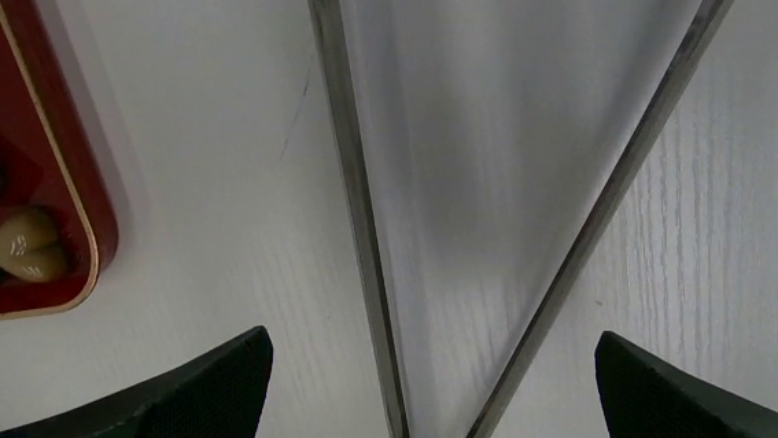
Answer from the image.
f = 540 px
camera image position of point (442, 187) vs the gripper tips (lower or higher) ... Higher.
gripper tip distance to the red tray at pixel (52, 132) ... 5.8 inches.
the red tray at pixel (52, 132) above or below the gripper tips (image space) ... Above.
